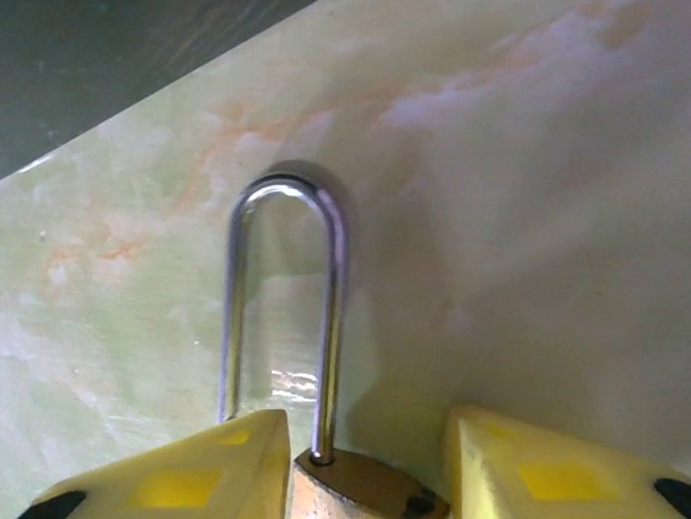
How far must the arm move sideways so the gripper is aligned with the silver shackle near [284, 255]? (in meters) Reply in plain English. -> Laterally, the silver shackle near [284, 255] lies away from the gripper tips by 0.017 meters left.
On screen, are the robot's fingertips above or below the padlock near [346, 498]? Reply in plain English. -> The robot's fingertips appear above the padlock near [346, 498] in the photo.
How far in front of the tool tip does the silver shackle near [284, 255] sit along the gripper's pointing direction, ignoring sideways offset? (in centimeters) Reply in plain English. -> The approach depth from the fingertips to the silver shackle near [284, 255] is about 2.0 centimeters.
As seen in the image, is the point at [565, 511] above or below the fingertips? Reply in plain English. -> The point at [565, 511] appears below the fingertips in the image.
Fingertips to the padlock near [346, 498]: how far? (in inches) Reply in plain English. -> The distance separating the padlock near [346, 498] from the fingertips is 0.5 inches.
